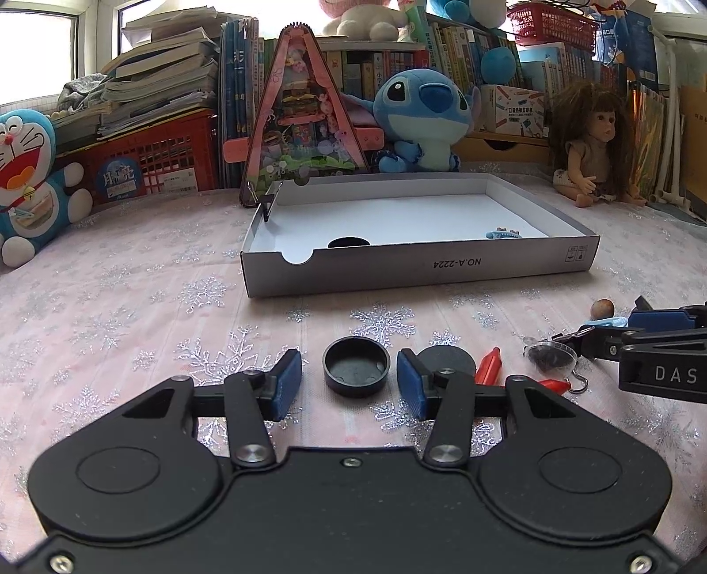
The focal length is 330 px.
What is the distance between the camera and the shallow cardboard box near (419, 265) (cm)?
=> The camera is 22.3 centimeters from the shallow cardboard box near (419, 265).
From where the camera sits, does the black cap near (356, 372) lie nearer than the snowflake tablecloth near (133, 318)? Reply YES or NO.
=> YES
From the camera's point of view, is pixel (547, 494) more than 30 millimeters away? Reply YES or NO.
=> YES
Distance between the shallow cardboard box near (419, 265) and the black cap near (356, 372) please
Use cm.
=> That's roughly 9.6 centimeters.
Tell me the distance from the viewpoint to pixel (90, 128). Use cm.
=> The camera is 38.4 centimeters from pixel (90, 128).
